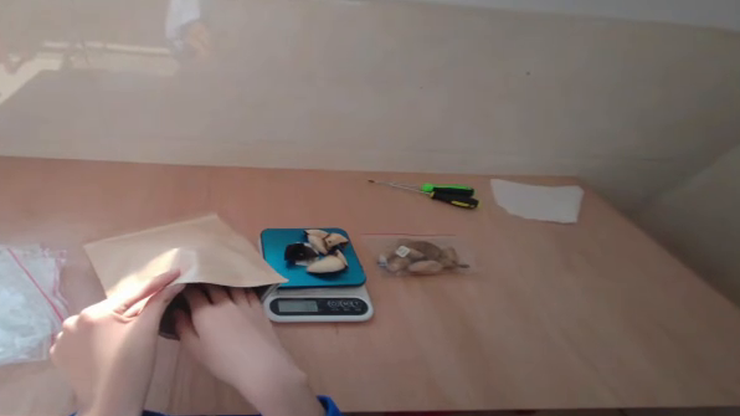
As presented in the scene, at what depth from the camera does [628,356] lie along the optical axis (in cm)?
58.4

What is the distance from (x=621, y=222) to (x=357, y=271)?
0.552 m

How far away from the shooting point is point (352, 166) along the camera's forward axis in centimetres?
77.3

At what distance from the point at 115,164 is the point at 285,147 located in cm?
31.0

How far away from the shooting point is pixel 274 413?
0.859 feet

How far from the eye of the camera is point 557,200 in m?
0.857

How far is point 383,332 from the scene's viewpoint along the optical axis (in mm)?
501

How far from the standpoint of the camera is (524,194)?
85.0cm

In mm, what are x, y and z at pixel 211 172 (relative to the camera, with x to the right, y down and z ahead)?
(-288, -84, 669)

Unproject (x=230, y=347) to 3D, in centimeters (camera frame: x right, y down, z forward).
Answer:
(-10.4, 13.9, 28.2)

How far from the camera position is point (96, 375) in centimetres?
21.9

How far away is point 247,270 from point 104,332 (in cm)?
15.1

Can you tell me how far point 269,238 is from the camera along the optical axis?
543 mm

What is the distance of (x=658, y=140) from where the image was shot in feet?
2.937

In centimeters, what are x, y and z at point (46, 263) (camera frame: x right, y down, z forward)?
(-39.6, 9.3, 40.5)
